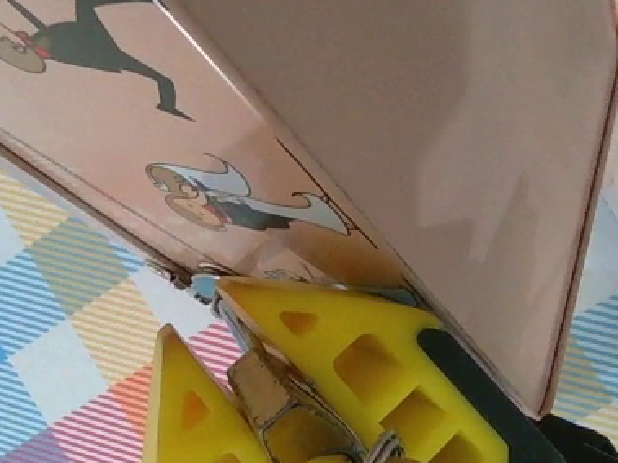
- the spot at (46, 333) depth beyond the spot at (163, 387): 59.9 cm
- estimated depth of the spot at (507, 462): 10.6 cm
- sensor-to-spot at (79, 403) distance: 69.8 cm
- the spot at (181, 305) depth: 66.9 cm
